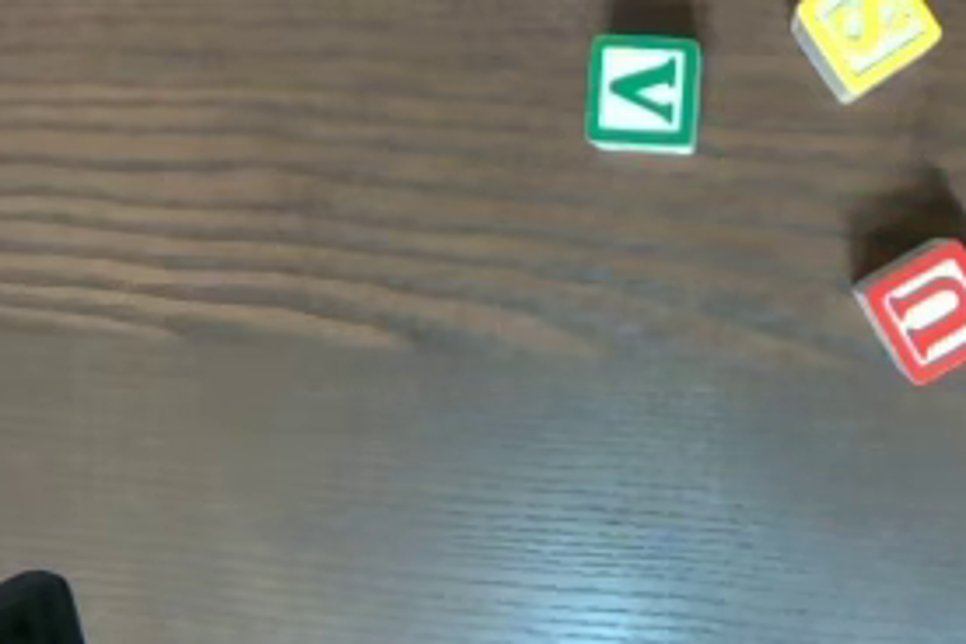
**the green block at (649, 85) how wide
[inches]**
1.2 inches

